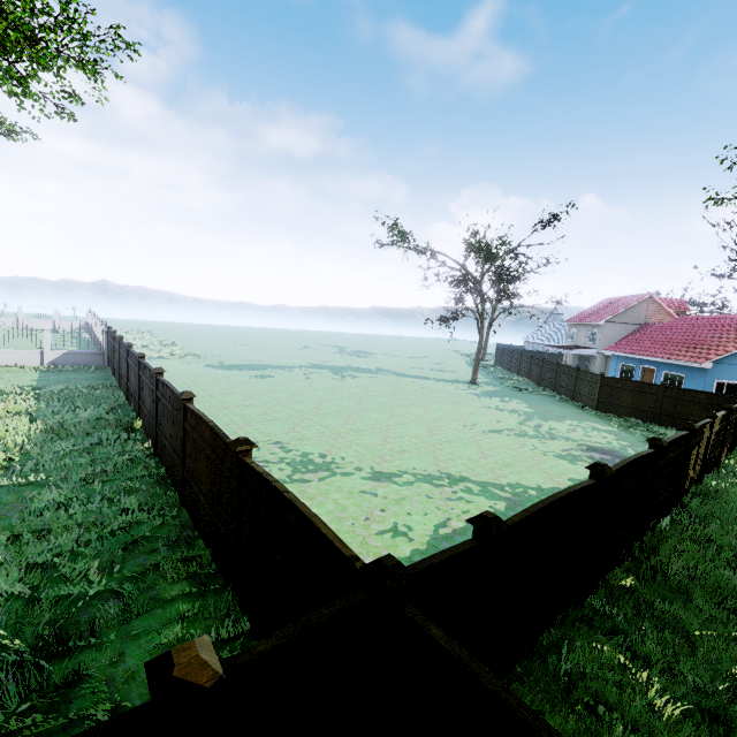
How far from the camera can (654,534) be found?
840 centimetres

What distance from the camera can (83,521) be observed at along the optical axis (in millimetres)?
7320

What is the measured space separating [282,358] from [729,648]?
3491cm

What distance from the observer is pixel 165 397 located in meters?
9.61

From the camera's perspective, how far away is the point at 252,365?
2922cm

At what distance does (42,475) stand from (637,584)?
42.1 feet

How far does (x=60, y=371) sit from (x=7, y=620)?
66.6 feet

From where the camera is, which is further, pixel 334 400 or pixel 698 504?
pixel 334 400

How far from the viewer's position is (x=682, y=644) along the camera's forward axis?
212 inches

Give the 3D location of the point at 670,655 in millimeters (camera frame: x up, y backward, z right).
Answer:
(-4048, -5191, 4259)

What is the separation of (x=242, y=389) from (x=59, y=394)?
25.4 feet

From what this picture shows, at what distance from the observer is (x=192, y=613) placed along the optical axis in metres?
5.27

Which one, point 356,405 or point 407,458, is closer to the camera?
point 407,458

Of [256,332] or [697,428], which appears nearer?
[697,428]

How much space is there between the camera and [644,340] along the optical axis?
2827cm

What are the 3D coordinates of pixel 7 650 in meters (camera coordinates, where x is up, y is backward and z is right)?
(-3.50, -4.59, -4.49)

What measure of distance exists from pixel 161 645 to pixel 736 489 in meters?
15.8

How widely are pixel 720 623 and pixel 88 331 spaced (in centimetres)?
5712

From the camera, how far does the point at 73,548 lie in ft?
21.3

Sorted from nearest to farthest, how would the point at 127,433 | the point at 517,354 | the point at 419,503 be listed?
the point at 419,503, the point at 127,433, the point at 517,354

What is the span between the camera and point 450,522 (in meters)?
8.54

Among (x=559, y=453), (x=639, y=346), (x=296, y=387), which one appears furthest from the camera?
(x=639, y=346)

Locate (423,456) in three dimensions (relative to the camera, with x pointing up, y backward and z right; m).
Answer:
(-3.02, -12.62, 1.87)
